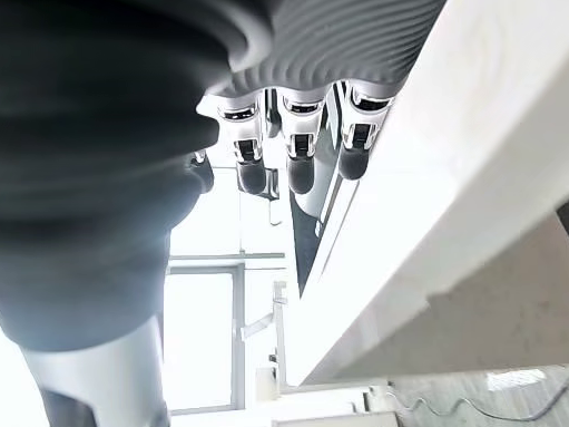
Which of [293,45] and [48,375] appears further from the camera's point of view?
[293,45]

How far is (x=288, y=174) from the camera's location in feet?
0.61

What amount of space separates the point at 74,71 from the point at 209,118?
0.03 meters

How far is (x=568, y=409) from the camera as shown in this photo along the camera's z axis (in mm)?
893

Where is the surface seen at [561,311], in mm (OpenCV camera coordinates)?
(568, 202, 709)

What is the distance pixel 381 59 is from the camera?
0.10 metres

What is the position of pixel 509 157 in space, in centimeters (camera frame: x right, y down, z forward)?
(9.6, -2.3, 15.1)

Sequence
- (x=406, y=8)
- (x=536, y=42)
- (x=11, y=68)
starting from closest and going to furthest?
1. (x=11, y=68)
2. (x=406, y=8)
3. (x=536, y=42)

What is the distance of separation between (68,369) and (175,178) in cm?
3.8

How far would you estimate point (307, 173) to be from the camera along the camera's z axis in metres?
0.18

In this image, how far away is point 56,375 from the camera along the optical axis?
0.196ft

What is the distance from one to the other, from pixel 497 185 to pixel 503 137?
0.094 ft

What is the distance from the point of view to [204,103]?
0.509 feet

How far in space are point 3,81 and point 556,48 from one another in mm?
155

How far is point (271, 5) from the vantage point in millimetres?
64

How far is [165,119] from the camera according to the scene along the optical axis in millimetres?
57

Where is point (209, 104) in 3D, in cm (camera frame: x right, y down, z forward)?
(-3.4, -4.9, 16.1)

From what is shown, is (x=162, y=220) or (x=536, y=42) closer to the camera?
(x=162, y=220)

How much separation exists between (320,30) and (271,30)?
16 millimetres

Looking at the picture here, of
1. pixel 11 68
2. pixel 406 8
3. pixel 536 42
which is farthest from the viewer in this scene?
pixel 536 42

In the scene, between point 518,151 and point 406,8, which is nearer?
point 406,8

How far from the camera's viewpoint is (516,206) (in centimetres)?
18.0

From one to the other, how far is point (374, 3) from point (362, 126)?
75 millimetres
